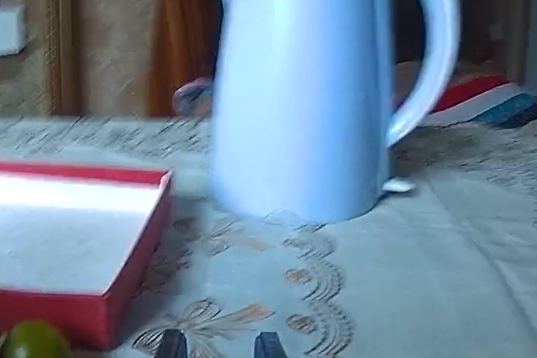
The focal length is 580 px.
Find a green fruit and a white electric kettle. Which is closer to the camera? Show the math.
Green fruit: pixel (36, 356), depth: about 25.1 cm
White electric kettle: pixel (303, 125), depth: about 44.6 cm
Comparison: 25.1 < 44.6
Closer to the camera: green fruit
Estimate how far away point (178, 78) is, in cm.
133.1
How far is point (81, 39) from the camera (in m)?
1.289
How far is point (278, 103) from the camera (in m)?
0.447
